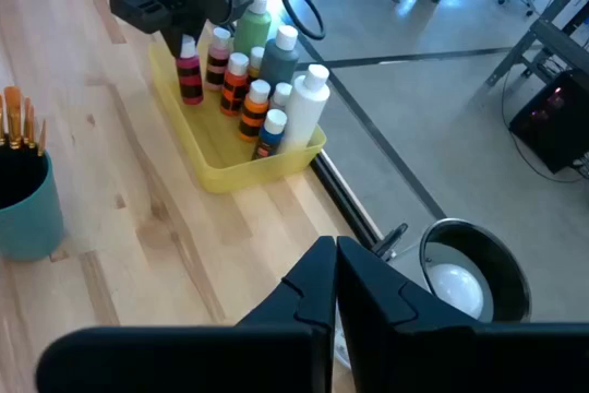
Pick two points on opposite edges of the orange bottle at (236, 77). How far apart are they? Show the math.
True size ≈ 10.2 cm
Opposite edges: (228, 115), (242, 53)
Apparent size = √((242 − 228)² + (115 − 53)²) = 64 px
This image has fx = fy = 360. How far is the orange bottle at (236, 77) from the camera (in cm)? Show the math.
Depth = focal length × true size / apparent size = 360 × 10.2 / 64 = 57.4 cm
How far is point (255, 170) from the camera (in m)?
0.479
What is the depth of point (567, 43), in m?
2.197
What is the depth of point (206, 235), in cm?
45.1
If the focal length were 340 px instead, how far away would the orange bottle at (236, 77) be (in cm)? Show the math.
Depth = focal length × true size / apparent size = 340 × 10.2 / 64 = 54.2 cm
